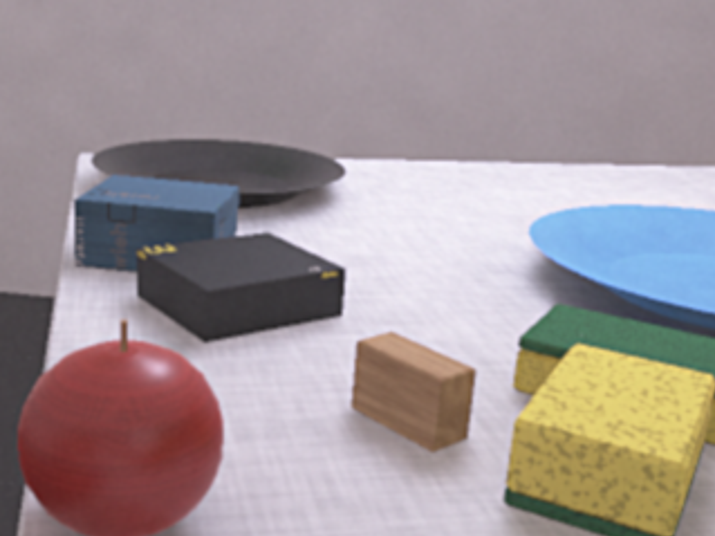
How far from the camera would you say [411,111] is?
2.765 m

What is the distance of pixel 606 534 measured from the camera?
334 millimetres

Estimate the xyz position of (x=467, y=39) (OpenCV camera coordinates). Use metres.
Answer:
(0.301, -0.632, 2.695)

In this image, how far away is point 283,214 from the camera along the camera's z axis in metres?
0.714

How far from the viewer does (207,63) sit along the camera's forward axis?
2.766 metres

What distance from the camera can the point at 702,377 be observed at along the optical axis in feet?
1.276

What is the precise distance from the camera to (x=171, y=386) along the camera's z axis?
29.1 cm

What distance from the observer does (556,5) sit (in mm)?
2652

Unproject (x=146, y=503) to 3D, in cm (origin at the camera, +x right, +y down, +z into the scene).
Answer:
(-6.3, 7.0, 28.3)

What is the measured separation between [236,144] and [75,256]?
319mm

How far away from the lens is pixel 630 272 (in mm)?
625

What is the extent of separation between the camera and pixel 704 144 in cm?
273.4

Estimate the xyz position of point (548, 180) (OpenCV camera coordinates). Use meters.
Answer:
(0.174, -0.080, 0.901)
